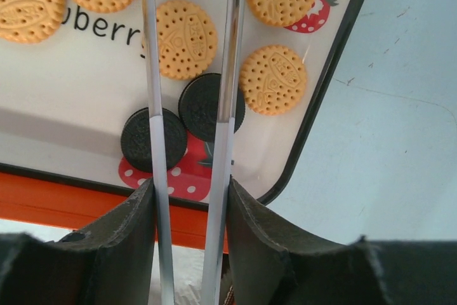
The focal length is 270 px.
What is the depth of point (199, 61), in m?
0.18
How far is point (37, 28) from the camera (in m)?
0.16
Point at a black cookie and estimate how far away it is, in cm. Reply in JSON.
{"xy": [135, 138], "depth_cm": 18.7}
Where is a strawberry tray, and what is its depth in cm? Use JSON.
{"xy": [30, 105], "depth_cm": 17.8}
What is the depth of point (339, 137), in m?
0.23
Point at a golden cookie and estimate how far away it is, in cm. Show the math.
Position in the image: (273, 71)
Edges: (263, 48), (284, 111)
Size in the image = sqrt((284 - 263)^2 + (111 - 48)^2) = 66 px
Actual size ≈ 4.6 cm
Distance = focal length * actual size / size in the image = 270 * 4.6 / 66 = 18.8 cm
